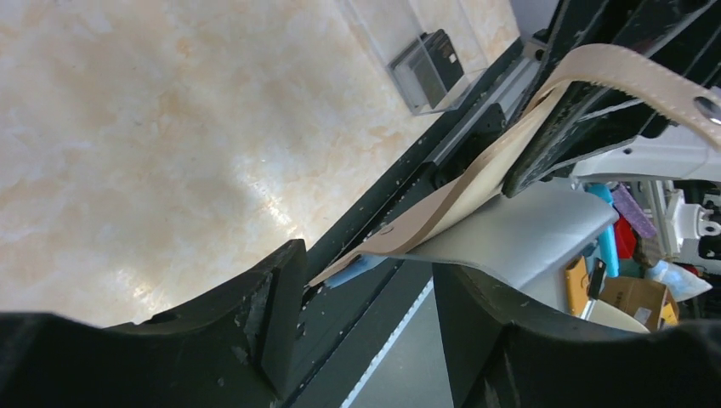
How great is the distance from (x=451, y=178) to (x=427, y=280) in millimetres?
140

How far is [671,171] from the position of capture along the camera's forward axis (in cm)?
38.4

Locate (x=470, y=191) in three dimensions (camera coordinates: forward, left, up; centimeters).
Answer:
(12.8, -3.6, 0.4)

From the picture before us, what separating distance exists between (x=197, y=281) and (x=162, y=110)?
0.14 metres

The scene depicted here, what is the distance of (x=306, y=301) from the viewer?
1.220 ft

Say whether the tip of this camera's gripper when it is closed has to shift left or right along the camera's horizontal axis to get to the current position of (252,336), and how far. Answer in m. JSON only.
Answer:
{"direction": "left", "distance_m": 0.026}

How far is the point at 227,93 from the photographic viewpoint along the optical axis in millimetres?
316

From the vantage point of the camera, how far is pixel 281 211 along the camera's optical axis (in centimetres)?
35.0

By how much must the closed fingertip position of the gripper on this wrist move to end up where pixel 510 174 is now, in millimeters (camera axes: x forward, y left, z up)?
(-13, -54, 30)

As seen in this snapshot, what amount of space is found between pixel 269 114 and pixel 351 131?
3.78 inches

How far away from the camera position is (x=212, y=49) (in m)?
0.31

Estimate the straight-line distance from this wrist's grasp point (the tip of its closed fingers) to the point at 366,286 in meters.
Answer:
0.28

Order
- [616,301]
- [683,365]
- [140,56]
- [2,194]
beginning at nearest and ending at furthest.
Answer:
1. [683,365]
2. [2,194]
3. [140,56]
4. [616,301]

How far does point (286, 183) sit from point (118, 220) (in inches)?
5.49

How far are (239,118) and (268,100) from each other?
3.4 centimetres

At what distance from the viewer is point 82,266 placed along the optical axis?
0.834ft

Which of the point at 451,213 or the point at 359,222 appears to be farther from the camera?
the point at 359,222

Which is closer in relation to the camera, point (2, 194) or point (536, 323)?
point (536, 323)

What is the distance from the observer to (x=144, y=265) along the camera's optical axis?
27.8 centimetres

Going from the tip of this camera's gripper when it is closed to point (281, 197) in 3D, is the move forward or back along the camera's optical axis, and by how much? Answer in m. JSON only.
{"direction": "forward", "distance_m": 0.201}

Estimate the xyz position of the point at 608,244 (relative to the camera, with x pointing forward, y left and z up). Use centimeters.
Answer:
(81.3, -54.0, -9.0)

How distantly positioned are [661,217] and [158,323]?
1.45 m

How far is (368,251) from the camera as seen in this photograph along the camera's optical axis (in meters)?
0.15

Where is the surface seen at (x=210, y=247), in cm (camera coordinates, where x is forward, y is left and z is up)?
(30.9, 13.2, -3.7)

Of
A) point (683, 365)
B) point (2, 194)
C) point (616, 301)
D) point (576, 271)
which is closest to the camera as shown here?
point (683, 365)

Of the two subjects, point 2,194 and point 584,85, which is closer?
point 584,85

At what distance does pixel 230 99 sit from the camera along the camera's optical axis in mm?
318
